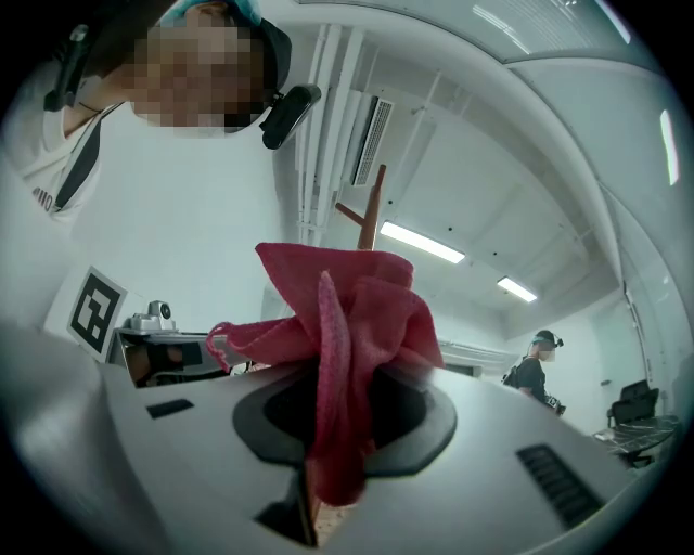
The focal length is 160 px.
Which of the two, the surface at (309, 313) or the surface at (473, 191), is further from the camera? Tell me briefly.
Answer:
The surface at (473, 191) is deeper.
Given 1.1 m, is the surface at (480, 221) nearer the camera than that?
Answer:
no
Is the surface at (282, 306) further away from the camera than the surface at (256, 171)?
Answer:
yes
